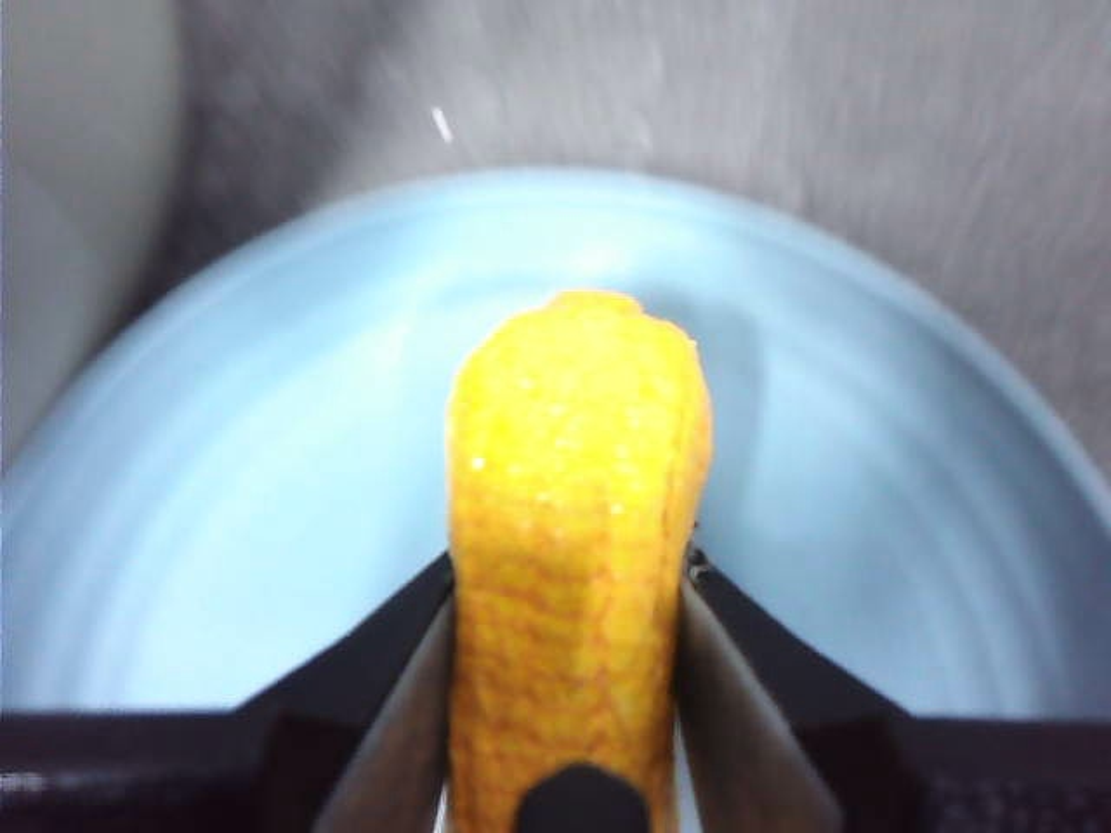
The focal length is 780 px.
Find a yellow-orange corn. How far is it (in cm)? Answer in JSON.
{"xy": [577, 523], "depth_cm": 10.2}
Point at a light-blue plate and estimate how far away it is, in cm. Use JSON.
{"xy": [226, 523], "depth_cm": 15.8}
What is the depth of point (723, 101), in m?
0.17
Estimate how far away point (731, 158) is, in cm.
16.8
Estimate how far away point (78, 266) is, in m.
0.14
